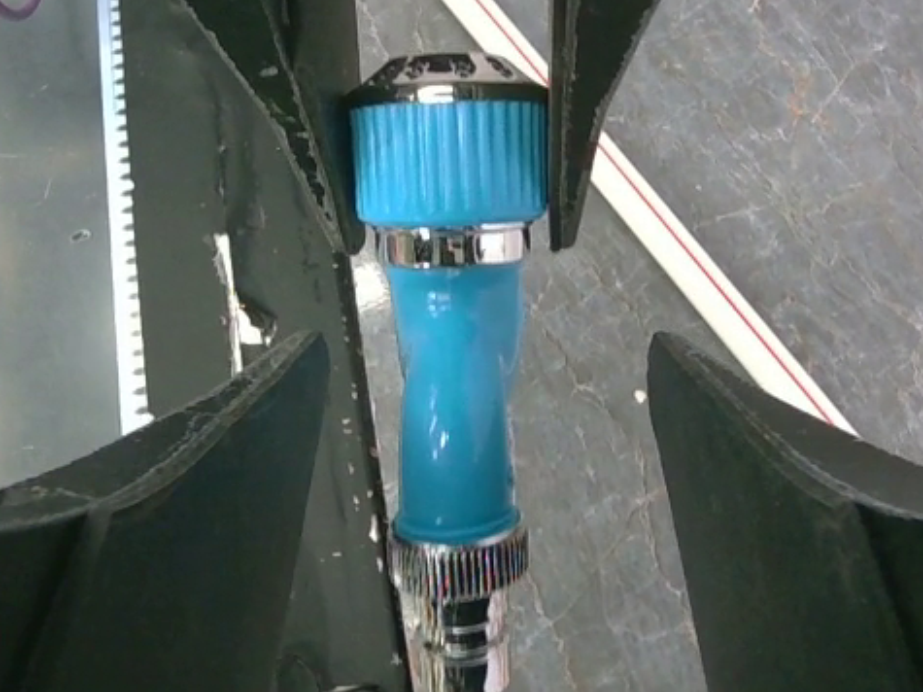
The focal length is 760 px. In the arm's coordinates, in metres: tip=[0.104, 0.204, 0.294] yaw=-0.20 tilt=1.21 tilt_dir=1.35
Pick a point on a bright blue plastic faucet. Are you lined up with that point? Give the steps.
Bright blue plastic faucet: pixel (449, 127)
Where the gripper would land if it went straight down: (485, 356)
Gap right in the picture ≈ -0.007 m
Gap up in the picture ≈ 0.031 m
Picture right, in the arm's axes = (cos(yaw), sin(yaw)) = (cos(-0.20), sin(-0.20)) = (0.980, -0.199)
Picture up, in the arm's axes = (-sin(yaw), cos(yaw)) = (0.199, 0.980)
Move = gap right · picture right + gap up · picture up = -0.007 · (0.980, -0.199) + 0.031 · (0.199, 0.980) = (-0.001, 0.032) m
Target = tip + move = (0.104, 0.204) + (-0.001, 0.032) = (0.103, 0.236) m
Length of the move = √((-0.001)² + 0.032²) = 0.032 m
Lined up (within 0.02 m)? 0.032 ≥ 0.02, so no
